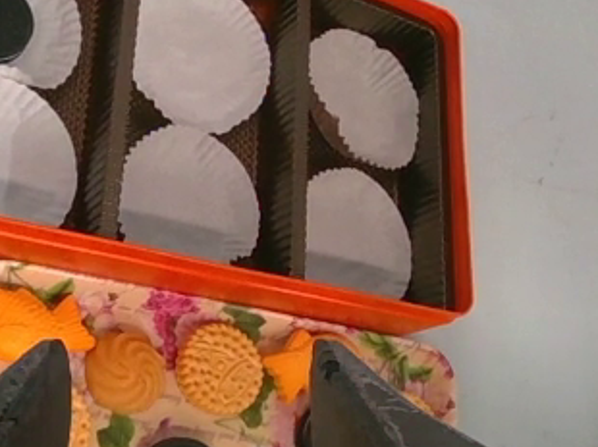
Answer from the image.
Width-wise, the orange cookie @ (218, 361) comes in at 4.7cm.
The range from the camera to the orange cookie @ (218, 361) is 43.0cm.
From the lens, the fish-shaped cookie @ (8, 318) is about 38.1cm away.
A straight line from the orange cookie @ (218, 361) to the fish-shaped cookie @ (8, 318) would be 11.2cm long.
